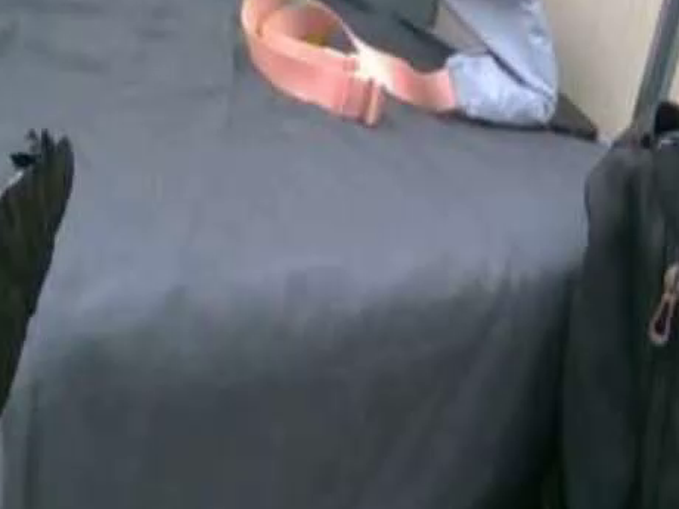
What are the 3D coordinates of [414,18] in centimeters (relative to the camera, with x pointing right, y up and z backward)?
(12.3, 29.4, -117.4)

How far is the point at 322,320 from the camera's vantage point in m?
0.52

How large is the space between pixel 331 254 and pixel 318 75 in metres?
0.29

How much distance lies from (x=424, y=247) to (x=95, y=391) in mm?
278

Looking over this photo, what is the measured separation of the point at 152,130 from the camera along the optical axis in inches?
25.80

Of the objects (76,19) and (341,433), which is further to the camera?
(76,19)

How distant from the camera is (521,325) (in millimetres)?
622

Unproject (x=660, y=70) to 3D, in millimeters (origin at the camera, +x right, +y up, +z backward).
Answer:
(386, 168, -868)

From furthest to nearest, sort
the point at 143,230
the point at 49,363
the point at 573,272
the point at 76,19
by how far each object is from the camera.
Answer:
1. the point at 76,19
2. the point at 573,272
3. the point at 143,230
4. the point at 49,363

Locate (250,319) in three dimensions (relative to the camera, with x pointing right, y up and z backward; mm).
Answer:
(-61, -32, -490)

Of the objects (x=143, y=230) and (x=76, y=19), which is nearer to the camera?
(x=143, y=230)

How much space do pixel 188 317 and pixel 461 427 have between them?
0.841ft

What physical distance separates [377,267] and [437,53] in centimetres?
55.0

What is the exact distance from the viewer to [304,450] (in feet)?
1.75

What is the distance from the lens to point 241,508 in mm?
518

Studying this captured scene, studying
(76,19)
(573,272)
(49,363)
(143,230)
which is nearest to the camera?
(49,363)

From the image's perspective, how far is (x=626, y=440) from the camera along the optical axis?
1.958 ft

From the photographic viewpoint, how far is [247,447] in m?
0.50

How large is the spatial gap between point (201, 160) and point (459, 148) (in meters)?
0.30

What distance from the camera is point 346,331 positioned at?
0.53 metres

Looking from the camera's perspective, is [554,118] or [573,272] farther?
[554,118]

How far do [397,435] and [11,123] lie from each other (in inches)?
14.80

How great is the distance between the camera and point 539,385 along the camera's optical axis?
2.122 feet
